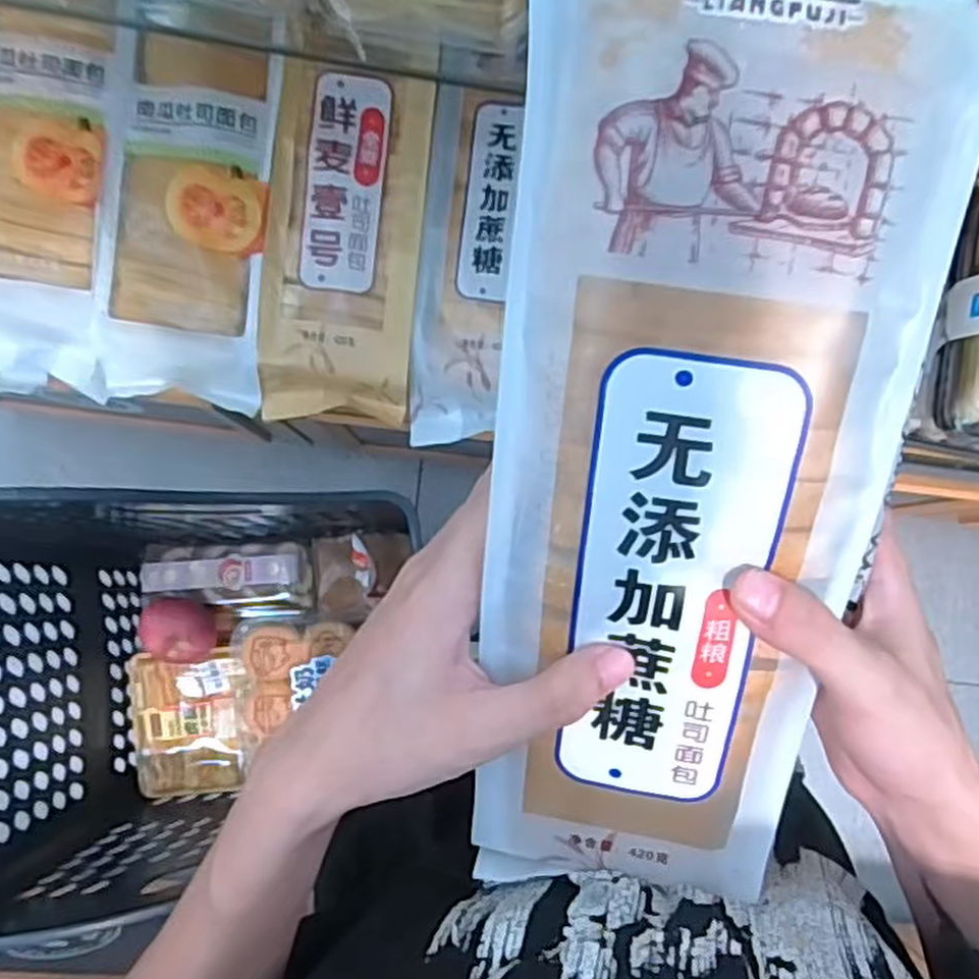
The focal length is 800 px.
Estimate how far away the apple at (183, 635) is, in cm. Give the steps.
Opposite edges: (138, 631), (218, 631)
True size ≈ 9.8 cm
Apparent size = 218 - 138 = 80 px
Depth = focal length × true size / apparent size = 800 × 9.8 / 80 = 98.0 cm
